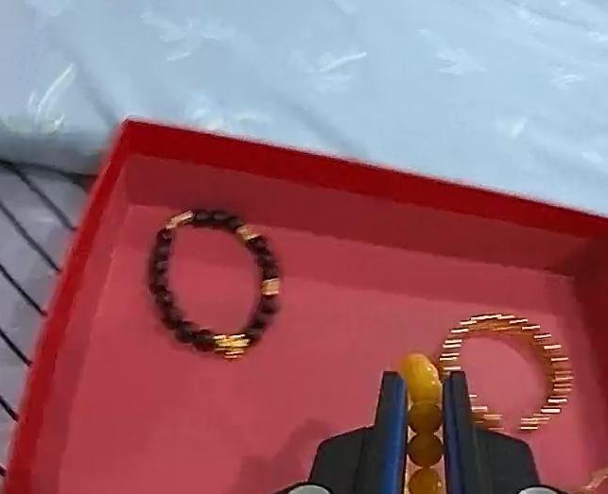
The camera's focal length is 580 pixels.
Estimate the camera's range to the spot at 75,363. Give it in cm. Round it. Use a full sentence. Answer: Looking through the camera, the spot at 75,363 is about 20 cm away.
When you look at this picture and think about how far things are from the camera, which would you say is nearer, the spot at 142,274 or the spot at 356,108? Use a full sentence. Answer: In this photo, of the spot at 142,274 and the spot at 356,108, the one closer to the camera is the spot at 142,274.
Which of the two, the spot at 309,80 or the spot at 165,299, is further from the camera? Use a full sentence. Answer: Out of the spot at 309,80 and the spot at 165,299, the one further from the camera is the spot at 309,80.
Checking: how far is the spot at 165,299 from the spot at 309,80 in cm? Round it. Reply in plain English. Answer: Straight-line distance, the spot at 165,299 to the spot at 309,80: 13 cm.
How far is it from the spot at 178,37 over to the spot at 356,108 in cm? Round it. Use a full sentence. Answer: As the crow flies, the spot at 178,37 to the spot at 356,108 is 10 cm.
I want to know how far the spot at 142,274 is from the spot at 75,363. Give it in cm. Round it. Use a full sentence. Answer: The spot at 75,363 lies at a distance from the spot at 142,274 of about 5 cm.
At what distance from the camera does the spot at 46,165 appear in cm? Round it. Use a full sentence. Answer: By my estimate, the spot at 46,165 is 25 cm from the camera.
